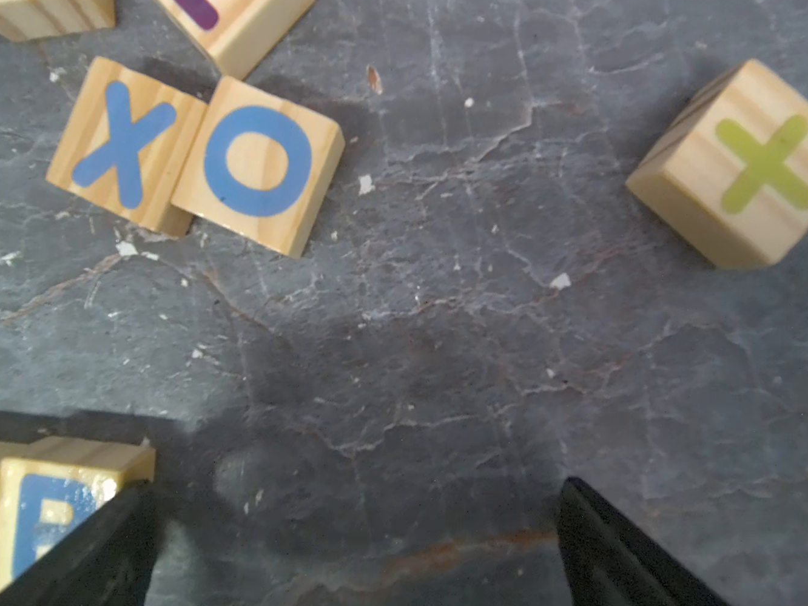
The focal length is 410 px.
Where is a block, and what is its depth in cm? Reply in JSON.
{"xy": [753, 161], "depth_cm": 8.5}
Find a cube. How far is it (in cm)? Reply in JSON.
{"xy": [118, 161], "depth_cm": 9.3}
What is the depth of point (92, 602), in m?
0.068
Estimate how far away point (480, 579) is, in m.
0.099
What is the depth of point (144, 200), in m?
0.093
